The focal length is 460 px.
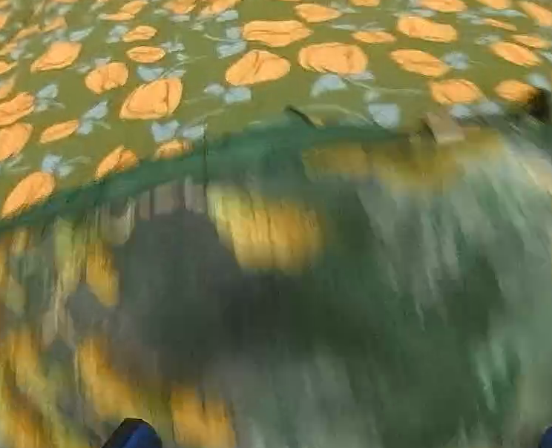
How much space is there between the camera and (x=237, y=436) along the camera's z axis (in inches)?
4.03

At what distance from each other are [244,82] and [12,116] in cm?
18.4

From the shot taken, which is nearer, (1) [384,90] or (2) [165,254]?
(2) [165,254]

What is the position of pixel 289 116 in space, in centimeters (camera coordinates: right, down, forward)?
(0.7, -6.3, 26.3)

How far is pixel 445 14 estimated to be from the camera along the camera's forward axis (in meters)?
0.357

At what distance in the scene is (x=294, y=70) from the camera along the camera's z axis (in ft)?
0.981

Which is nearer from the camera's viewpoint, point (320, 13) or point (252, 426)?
point (252, 426)

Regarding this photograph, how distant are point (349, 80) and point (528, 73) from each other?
0.135 meters

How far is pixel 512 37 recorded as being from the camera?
0.328 metres

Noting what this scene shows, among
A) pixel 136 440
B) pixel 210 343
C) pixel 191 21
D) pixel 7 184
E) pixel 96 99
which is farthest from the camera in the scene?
pixel 191 21

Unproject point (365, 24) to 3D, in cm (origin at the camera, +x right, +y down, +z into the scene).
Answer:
(6.6, -16.4, 34.3)

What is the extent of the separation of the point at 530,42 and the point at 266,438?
37.2 cm

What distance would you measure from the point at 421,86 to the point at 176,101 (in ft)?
0.517

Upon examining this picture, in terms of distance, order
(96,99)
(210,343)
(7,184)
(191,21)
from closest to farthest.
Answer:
1. (210,343)
2. (7,184)
3. (96,99)
4. (191,21)

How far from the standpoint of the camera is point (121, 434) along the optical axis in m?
0.094

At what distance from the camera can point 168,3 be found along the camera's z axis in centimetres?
41.7

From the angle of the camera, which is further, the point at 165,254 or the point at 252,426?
the point at 165,254

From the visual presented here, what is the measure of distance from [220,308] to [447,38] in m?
0.303

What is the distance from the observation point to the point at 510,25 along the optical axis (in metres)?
0.347

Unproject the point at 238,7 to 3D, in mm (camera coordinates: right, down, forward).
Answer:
(-39, -195, 381)

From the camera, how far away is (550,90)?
273 mm

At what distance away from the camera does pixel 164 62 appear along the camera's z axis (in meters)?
0.328

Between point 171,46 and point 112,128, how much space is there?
10.5 cm
